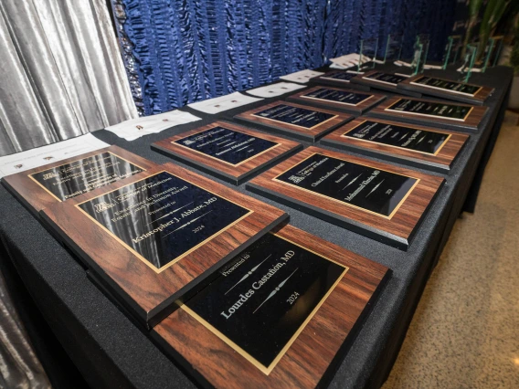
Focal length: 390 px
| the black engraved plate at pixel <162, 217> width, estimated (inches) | 5.8 |
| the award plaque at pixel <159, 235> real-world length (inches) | 12.3 |
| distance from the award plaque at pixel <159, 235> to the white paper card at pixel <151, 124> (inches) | 22.7 |
